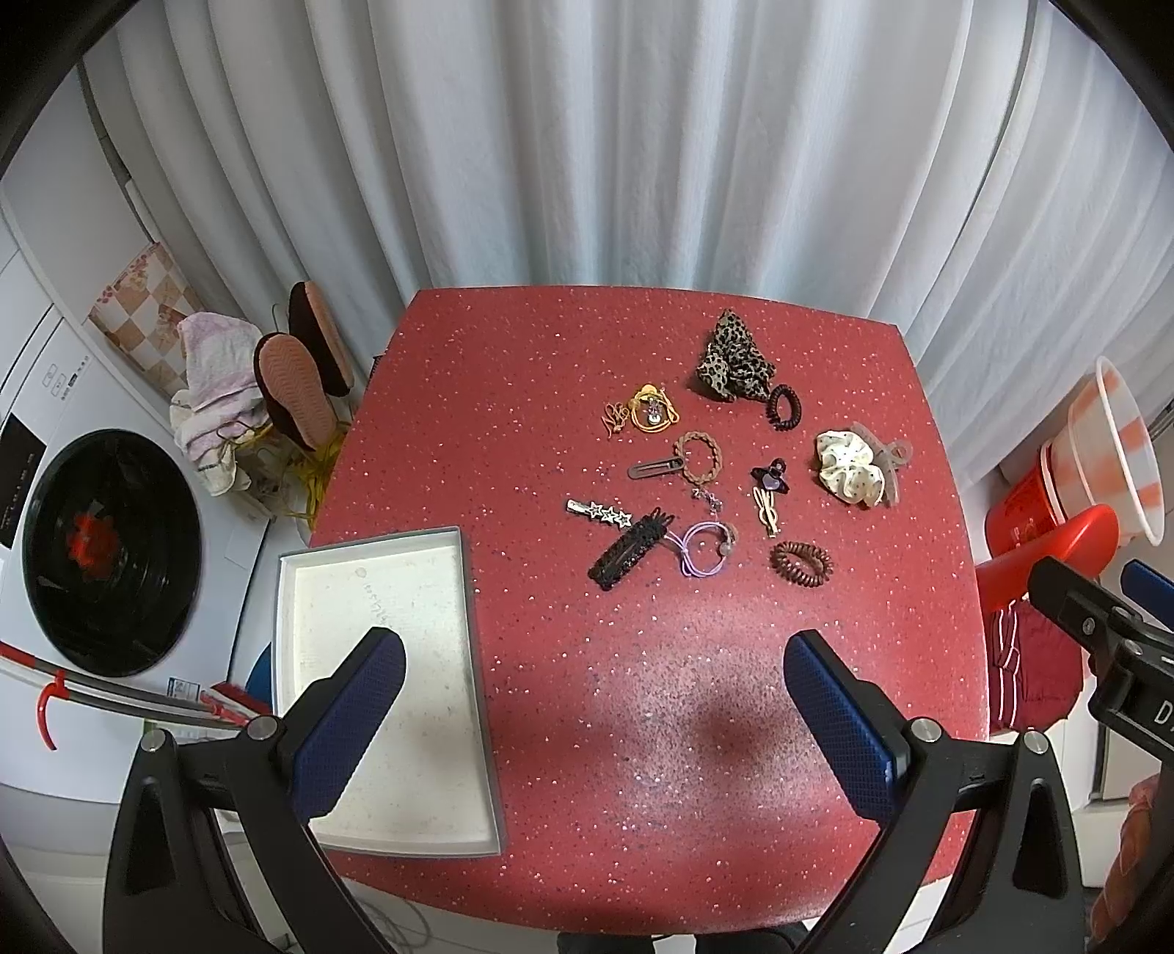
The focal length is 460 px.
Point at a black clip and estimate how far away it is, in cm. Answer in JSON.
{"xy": [628, 555], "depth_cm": 40.9}
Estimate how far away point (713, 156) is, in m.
0.470
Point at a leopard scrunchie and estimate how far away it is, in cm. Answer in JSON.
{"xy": [734, 360], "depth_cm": 48.4}
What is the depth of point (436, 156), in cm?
44.9
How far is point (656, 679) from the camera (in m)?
0.370
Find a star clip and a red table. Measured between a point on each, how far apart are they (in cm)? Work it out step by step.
Star clip: pixel (600, 512), depth ≈ 43.5 cm
Red table: pixel (661, 698), depth ≈ 36.3 cm
Difference across the image ≈ 16.6 cm
Depth difference = 43.5 − 36.3 = 7.2 cm
Distance = √(difference across the image² + depth difference²) = √(16.6² + 7.2²) = 18.1 cm
